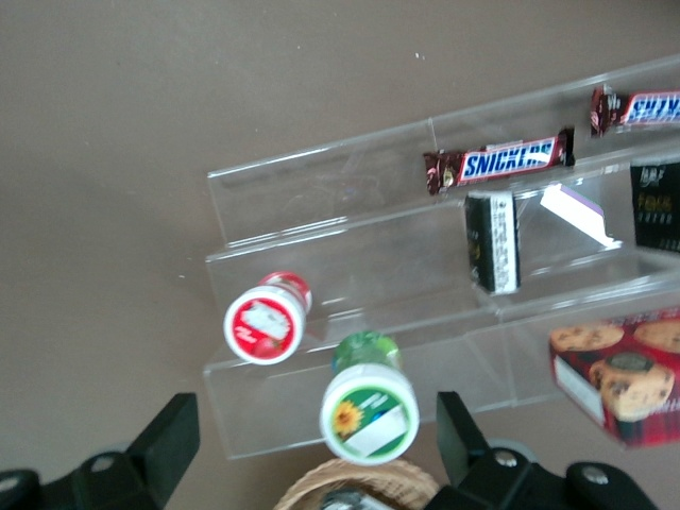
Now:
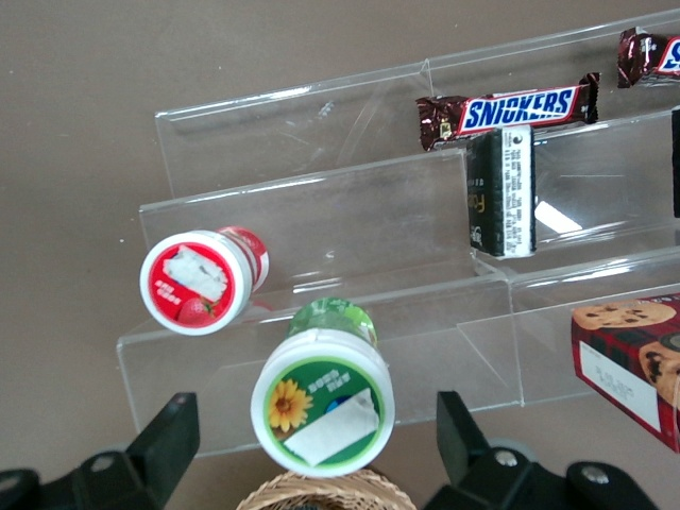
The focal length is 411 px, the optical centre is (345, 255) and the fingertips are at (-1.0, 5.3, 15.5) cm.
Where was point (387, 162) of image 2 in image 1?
[401, 213]
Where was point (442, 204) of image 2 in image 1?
[448, 244]
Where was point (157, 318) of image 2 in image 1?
[239, 354]
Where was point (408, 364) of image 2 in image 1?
[425, 376]
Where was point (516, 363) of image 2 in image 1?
[509, 373]
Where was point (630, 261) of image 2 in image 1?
[594, 294]
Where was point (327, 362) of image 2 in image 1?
[371, 389]
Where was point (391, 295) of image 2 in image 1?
[410, 326]
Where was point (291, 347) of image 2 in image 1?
[346, 380]
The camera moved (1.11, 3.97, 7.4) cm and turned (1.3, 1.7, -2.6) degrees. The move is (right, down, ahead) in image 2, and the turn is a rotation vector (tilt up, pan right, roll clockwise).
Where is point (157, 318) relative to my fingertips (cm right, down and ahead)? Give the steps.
In image 1: (239, 354)
Lens distortion: small
Without the rotation = (239, 354) rotated by (-1.3, -1.7, 2.6) degrees = (221, 360)
Disparity in x = 221 - 157 = 64 px
Pixels from centre = 221 - 345 = -124 px
Depth = (focal length * move right - pixels from centre * move ahead) / disparity = (411 * 1.11 - (-124) * 7.4) / 64 = (456.21 - (-917.6)) / 64 = 1373.81 / 64 = 21.5 cm
Right of the camera = (x - centre x) * depth / focal length = (157 - 345) * 21.5 / 411 = -9.8 cm
Down from the camera = (y - centre y) * depth / focal length = (318 - 255) * 21.5 / 411 = 3.3 cm
Offset = (right, down, depth) - fingertips = (-9.8, 3.3, 21.5) - (-1.0, 5.3, 15.5) = (-8.8, -2.0, 6.0) cm
If I closed now, would that point be between the fingertips? no
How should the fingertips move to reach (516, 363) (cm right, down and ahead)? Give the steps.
In image 1: (509, 373)
Lens distortion: small
Without the rotation = (509, 373) rotated by (-1.3, -1.7, 2.6) degrees = (490, 389)
Disparity in x = 490 - 516 = -26 px
Pixels from centre = 490 - 345 = 145 px
Depth = (focal length * move right - pixels from centre * move ahead) / disparity = (411 * 1.11 - 145 * 7.4) / (-26) = (456.21 - 1073) / (-26) = -616.79 / (-26) = 23.7 cm
Right of the camera ~ 10.0 cm
Down from the camera ~ 6.3 cm
Offset = (right, down, depth) - fingertips = (10.0, 6.3, 23.7) - (-1.0, 5.3, 15.5) = (11.0, 1.0, 8.2) cm
If I closed now, would that point be between the fingertips? no
